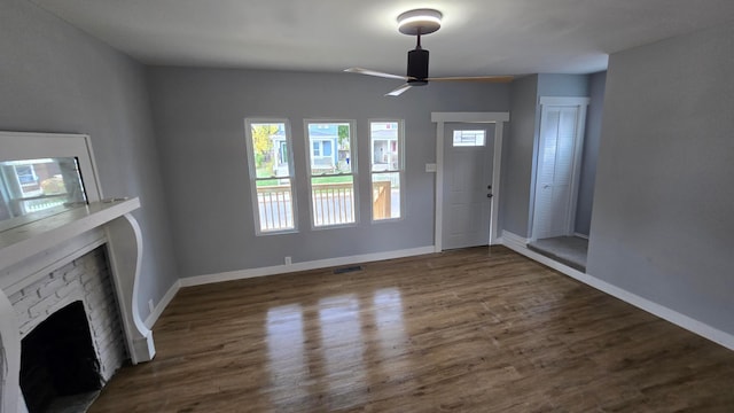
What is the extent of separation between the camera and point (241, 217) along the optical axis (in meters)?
3.83

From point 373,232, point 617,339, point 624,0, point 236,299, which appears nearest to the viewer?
point 624,0

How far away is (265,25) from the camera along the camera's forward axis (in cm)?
222

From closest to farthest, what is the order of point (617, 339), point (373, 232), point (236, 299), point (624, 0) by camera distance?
1. point (624, 0)
2. point (617, 339)
3. point (236, 299)
4. point (373, 232)

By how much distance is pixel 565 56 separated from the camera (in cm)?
322

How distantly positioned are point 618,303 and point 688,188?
1.31 meters

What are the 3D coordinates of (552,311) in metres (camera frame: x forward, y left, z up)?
(3.07, -1.88, -1.07)

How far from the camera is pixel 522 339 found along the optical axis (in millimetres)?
2660

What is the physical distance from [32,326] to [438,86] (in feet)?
14.8

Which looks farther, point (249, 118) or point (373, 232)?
point (373, 232)

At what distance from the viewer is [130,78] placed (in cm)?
292

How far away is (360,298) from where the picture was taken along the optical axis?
3.40 metres

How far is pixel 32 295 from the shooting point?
1705 mm

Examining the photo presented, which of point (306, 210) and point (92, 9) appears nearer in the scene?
point (92, 9)

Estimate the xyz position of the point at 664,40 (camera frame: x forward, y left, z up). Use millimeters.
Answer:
(2682, -2642, 1471)

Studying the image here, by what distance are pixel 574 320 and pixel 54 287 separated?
4090 millimetres

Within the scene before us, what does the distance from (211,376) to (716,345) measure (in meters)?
4.08

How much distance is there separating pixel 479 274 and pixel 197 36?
3.93m

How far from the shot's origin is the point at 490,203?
4.90 meters

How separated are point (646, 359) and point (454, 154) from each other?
3090 millimetres

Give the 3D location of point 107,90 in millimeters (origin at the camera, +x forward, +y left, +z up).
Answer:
(2537, 2181, 978)

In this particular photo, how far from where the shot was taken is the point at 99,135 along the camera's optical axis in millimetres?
2379

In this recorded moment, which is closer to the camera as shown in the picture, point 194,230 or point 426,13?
point 426,13
